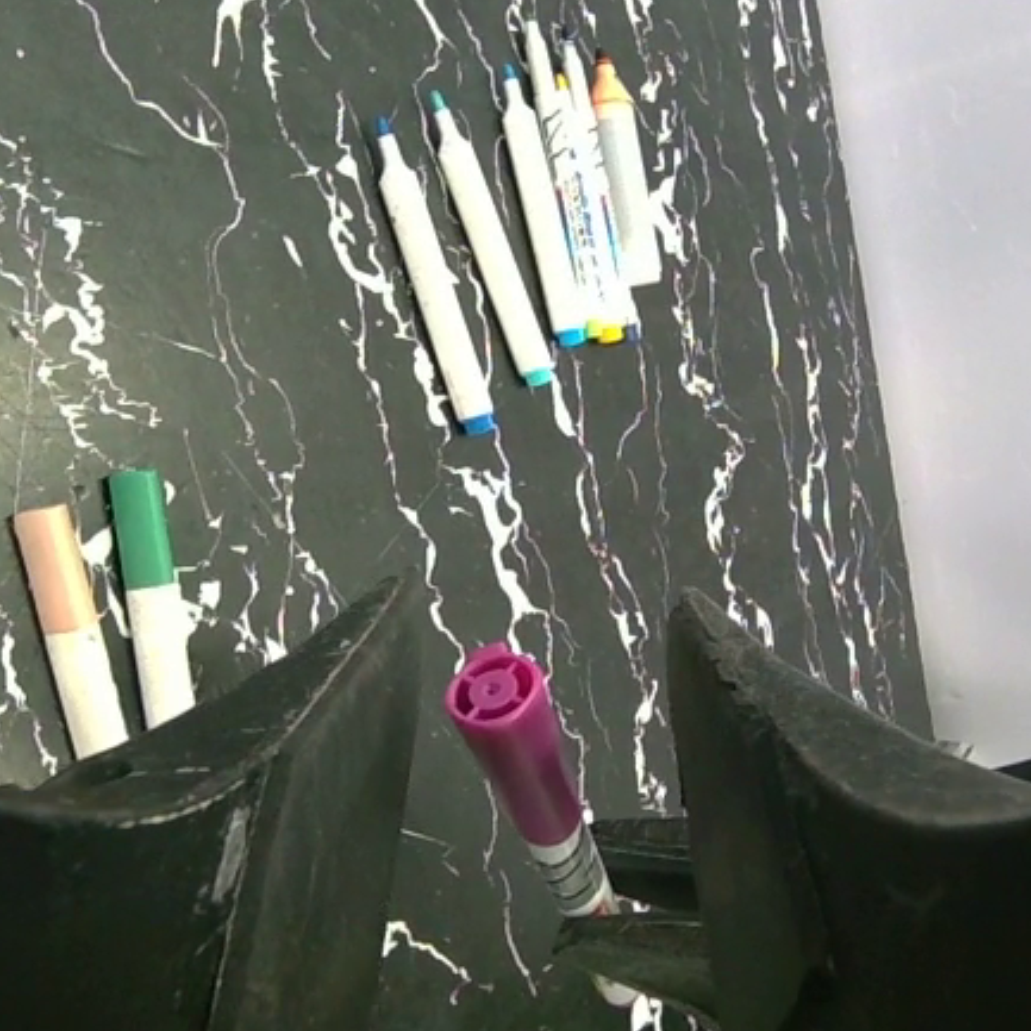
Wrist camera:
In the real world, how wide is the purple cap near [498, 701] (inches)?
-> 0.4in
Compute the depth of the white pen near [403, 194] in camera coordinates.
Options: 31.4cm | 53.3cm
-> 31.4cm
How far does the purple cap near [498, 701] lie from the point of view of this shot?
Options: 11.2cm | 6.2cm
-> 11.2cm
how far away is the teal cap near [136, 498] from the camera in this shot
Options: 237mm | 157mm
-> 237mm
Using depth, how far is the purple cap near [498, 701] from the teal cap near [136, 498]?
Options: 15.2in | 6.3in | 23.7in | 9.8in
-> 6.3in
